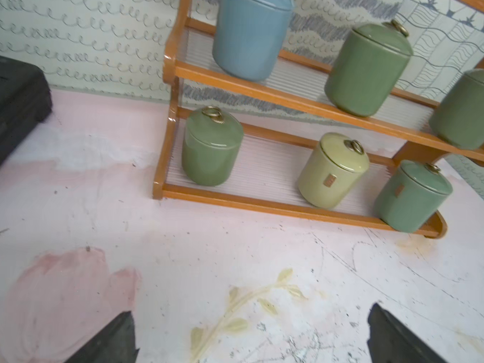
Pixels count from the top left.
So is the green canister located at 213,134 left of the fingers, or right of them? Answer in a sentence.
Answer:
The lateral correction needed for the green canister located at 213,134 is to the left.
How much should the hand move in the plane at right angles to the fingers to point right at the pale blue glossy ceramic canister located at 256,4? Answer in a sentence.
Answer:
To face the pale blue glossy ceramic canister located at 256,4 head-on, the hand should translate 0.3 centimetres right and 12.8 centimetres up.
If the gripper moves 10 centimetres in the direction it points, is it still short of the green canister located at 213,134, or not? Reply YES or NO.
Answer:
YES
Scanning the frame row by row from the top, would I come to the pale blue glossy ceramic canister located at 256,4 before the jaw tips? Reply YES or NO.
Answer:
YES.
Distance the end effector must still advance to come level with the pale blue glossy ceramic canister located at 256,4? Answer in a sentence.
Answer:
Ignoring sideways offset, the pale blue glossy ceramic canister located at 256,4 is ahead of the fingertips along the tool axis by 20.4 centimetres.
